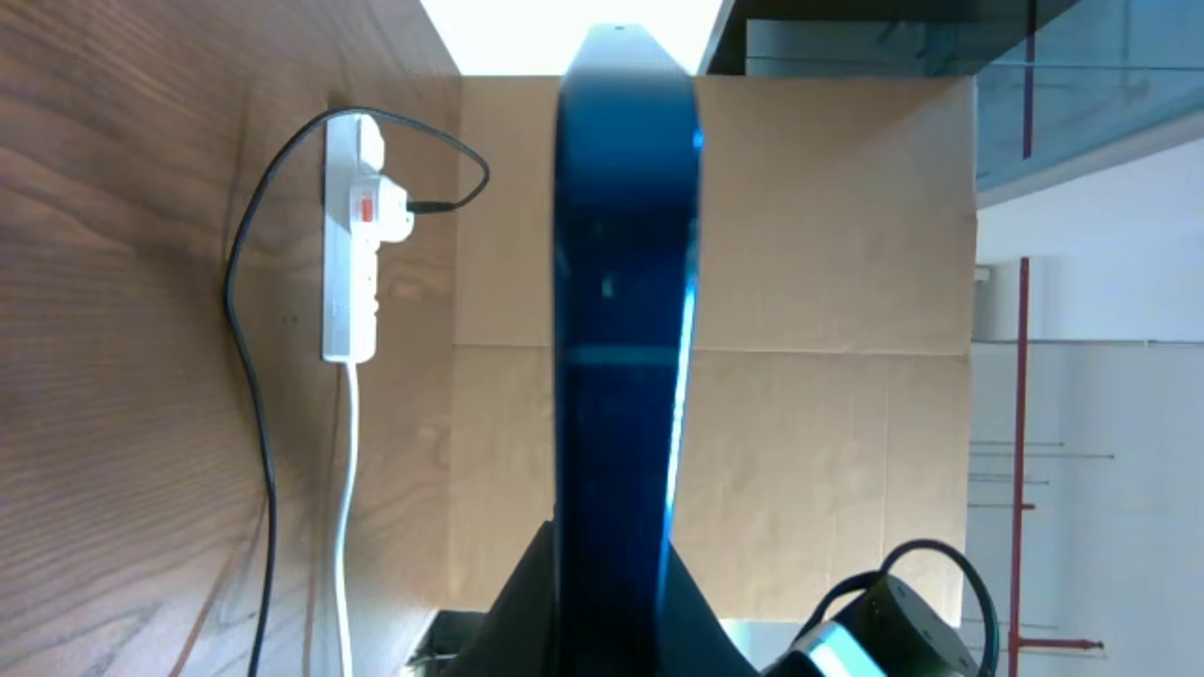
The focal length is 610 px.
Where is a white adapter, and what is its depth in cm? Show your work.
Location: (369, 219)
Edge pixels: (366, 360), (369, 117)
Size in pixels = √((369 - 366)² + (360 - 117)²) = 243 px
True size ≈ 20.2 cm
Depth = focal length · true size / size in pixels = 610 · 20.2 / 243 = 50.7 cm
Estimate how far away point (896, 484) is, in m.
0.897
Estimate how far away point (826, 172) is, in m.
0.890
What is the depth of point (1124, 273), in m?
2.738
